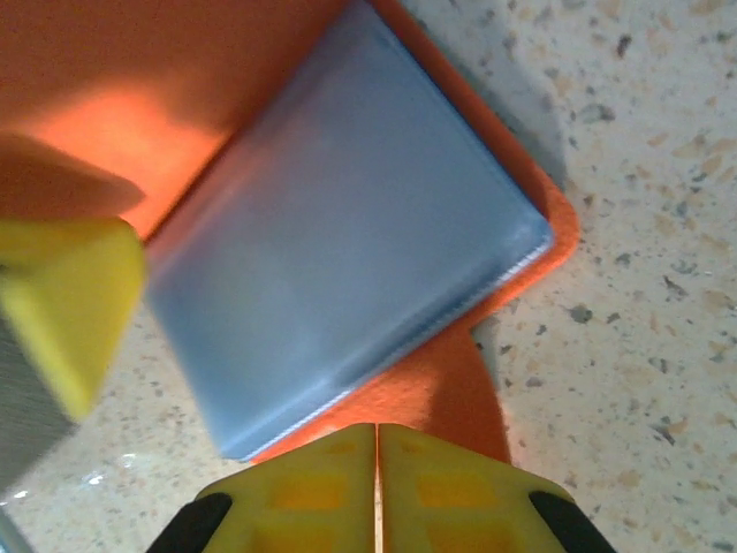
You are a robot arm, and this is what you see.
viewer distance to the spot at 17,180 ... 4 inches.
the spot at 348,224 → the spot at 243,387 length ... 2 inches.
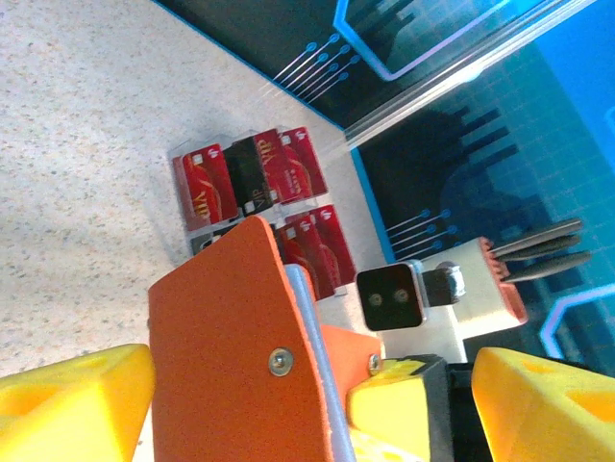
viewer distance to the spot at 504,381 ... 3 inches.
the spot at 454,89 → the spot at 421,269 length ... 28 inches.
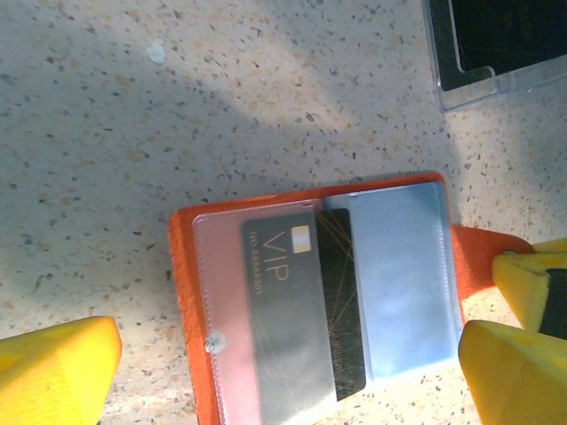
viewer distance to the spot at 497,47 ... 7 inches.
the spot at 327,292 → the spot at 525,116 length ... 7 inches.
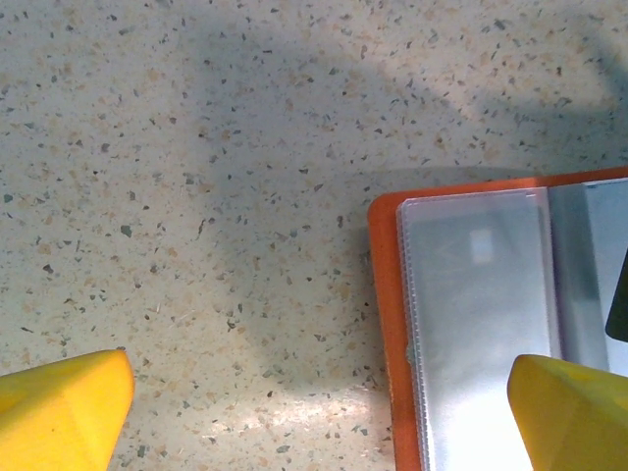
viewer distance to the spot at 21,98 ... 5 inches.
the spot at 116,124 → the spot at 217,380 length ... 4 inches.
